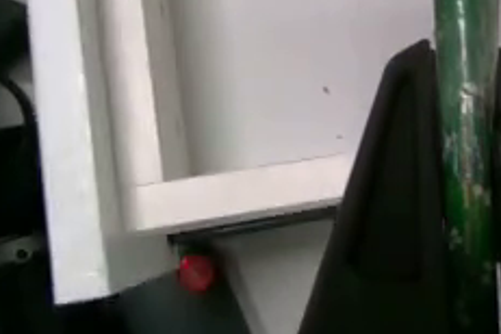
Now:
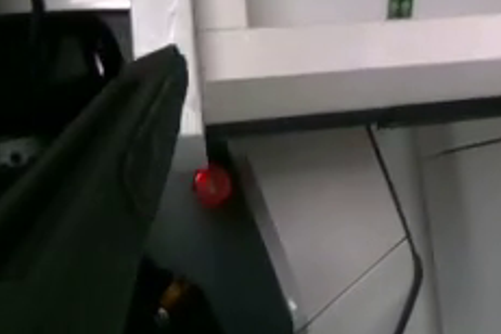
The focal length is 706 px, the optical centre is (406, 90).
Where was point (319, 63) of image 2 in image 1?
[229, 207]
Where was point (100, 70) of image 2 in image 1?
hidden
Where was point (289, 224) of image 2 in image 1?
[270, 297]
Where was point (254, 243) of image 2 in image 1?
[239, 323]
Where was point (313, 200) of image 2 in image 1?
[292, 278]
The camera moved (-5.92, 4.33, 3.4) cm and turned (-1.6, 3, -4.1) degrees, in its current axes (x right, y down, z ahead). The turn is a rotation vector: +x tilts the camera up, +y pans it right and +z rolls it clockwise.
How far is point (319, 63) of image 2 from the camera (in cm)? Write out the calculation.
Match in image 1: (229, 207)
Lens distortion: small
Without the rotation = (229, 207) rotated by (1.6, -3, 4.1) degrees = (183, 174)
Shift in x = 183 - 319 = -136 px
Pixels from centre = 183 - 406 = -223 px
Depth = (focal length * move right - pixels from centre * move ahead) / shift = (706 * (-5.92) - (-223) * 3.4) / (-136) = (-4179.52 - (-758.2)) / (-136) = -3421.32 / (-136) = 25.2 cm
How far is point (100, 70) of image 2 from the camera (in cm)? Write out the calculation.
Match in image 1: hidden, so can't triangulate
Estimated depth: about 51.5 cm
